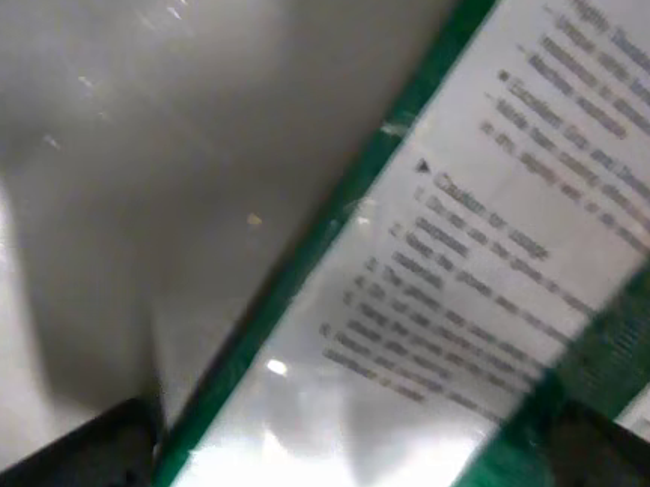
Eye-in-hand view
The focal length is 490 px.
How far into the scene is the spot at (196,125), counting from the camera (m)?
0.078
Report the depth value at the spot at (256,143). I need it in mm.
79
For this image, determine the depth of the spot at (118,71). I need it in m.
0.075
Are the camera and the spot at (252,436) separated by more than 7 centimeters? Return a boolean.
True
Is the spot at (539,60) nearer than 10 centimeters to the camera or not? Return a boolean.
True
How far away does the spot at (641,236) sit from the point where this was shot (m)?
0.088
